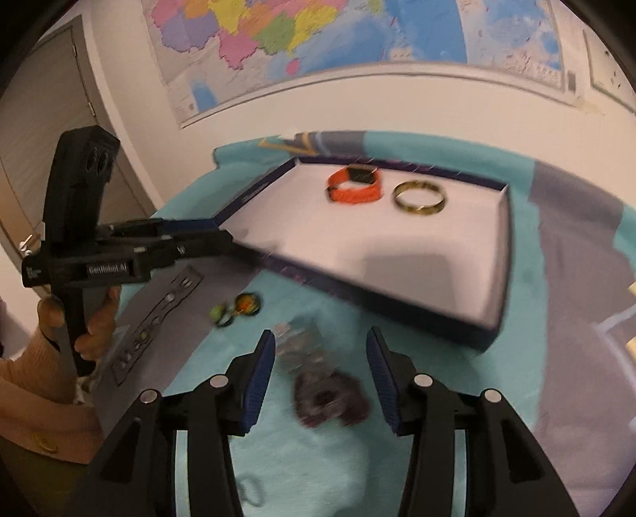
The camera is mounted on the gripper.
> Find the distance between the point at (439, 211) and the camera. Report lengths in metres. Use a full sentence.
The camera is separated from the point at (439, 211) by 0.225 metres.
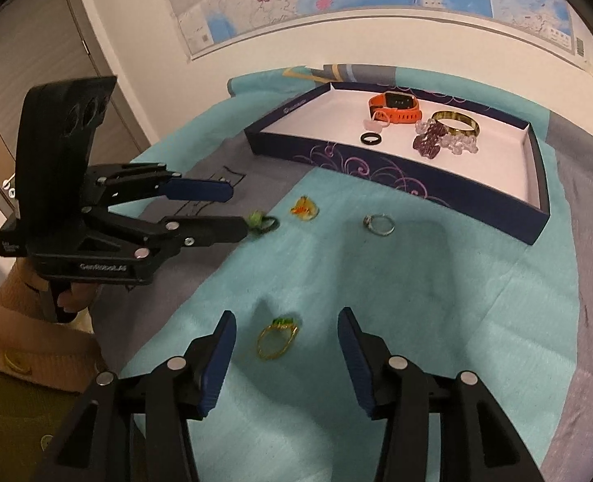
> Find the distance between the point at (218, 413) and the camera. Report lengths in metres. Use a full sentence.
The camera is separated from the point at (218, 413) by 0.107 metres.
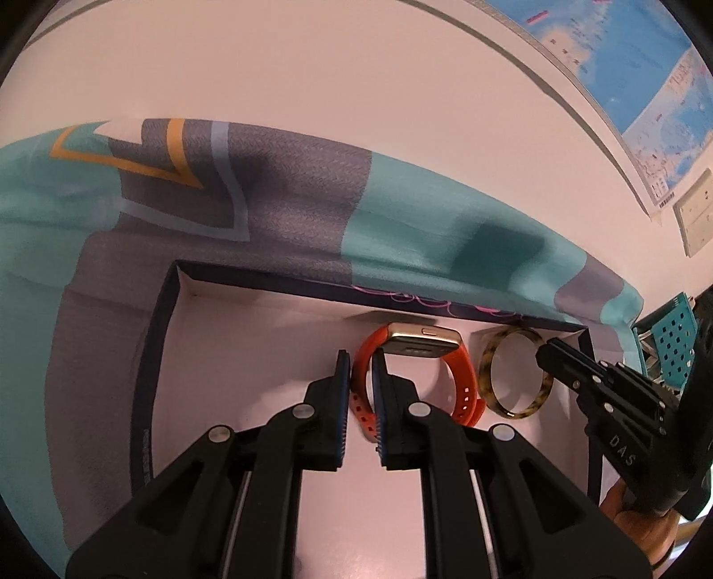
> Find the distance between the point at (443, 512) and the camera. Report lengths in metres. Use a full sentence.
The camera is separated from the point at (443, 512) by 0.038 metres.
